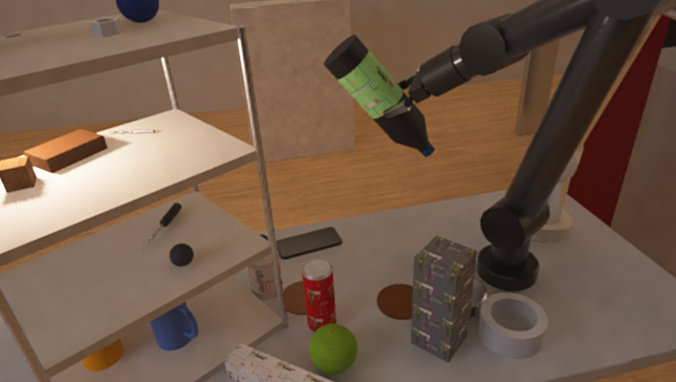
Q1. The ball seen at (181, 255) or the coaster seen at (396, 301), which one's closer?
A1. The ball

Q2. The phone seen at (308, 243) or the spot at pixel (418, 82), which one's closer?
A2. The spot at pixel (418, 82)

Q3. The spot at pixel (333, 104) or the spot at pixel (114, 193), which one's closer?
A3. The spot at pixel (114, 193)

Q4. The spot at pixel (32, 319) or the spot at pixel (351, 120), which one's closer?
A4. The spot at pixel (32, 319)

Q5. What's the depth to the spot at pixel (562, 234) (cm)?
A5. About 104.2 centimetres

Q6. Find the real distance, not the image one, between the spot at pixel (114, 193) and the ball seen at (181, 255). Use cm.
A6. About 16.1 centimetres

